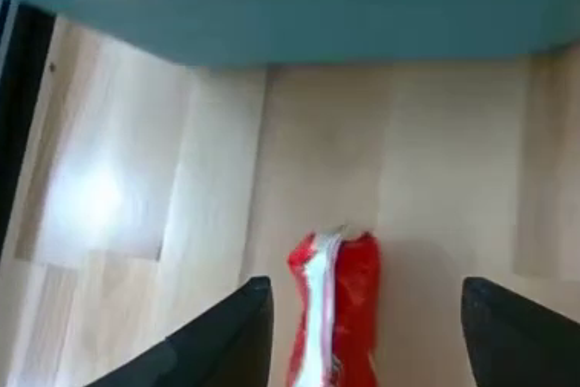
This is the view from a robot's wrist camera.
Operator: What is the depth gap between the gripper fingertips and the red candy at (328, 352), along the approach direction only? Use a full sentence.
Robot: Depth-wise, along the approach, the red candy at (328, 352) lies in front of the fingers by 0.019 metres.
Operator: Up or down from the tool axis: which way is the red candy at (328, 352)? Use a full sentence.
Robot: To aim directly at the red candy at (328, 352), the end effector must shift, in its own frame, down.
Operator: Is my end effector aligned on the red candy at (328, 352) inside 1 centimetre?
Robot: Nope
